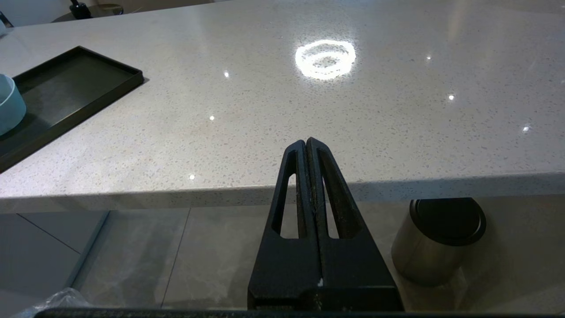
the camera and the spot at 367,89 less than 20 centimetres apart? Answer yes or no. no
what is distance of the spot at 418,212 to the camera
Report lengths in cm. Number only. 82.8
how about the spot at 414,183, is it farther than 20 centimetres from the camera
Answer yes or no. yes
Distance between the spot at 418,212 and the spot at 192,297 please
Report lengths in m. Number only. 0.828
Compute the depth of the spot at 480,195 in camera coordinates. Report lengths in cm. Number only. 30.2
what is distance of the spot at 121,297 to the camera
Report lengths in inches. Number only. 41.4
